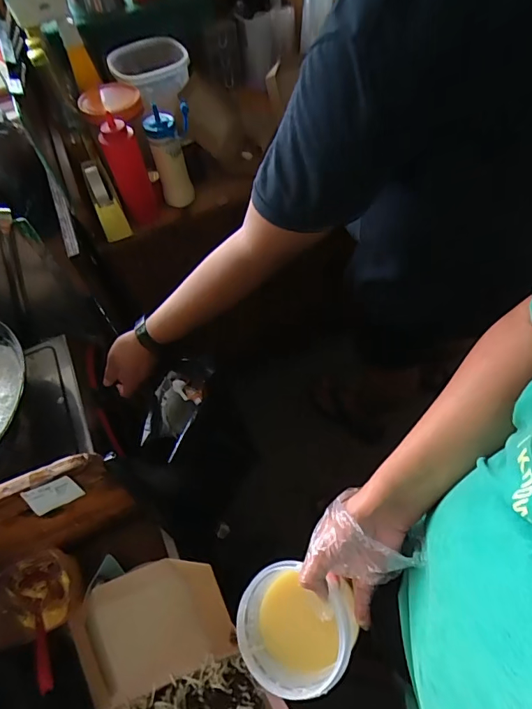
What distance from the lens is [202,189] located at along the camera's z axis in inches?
39.56

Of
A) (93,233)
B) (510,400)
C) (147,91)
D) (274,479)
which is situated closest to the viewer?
(510,400)

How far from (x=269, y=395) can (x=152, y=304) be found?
1.994 ft

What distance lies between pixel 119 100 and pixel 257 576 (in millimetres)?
1068

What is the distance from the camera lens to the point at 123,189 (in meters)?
0.90

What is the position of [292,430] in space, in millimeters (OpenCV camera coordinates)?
(93, 270, 1535)

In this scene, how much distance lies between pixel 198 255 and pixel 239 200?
160 millimetres

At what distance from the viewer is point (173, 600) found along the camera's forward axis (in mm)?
540

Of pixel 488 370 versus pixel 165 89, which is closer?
pixel 488 370

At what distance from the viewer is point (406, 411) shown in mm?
1566

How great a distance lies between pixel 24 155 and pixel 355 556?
40.35 inches

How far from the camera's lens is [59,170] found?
914 millimetres

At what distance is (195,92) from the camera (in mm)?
1060

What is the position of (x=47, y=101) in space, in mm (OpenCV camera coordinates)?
(-465, -540, 926)

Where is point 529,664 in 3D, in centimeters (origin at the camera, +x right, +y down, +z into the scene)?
(14.1, 16.6, 23.2)

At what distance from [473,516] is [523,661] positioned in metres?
0.10

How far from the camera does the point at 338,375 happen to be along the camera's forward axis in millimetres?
1535

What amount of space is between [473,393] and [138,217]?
0.78 meters

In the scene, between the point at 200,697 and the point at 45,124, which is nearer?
the point at 200,697

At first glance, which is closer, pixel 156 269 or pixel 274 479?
pixel 156 269

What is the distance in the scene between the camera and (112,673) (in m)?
0.53

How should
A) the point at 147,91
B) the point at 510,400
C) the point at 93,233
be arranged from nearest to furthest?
the point at 510,400 < the point at 93,233 < the point at 147,91

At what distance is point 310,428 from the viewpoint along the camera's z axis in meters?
1.55
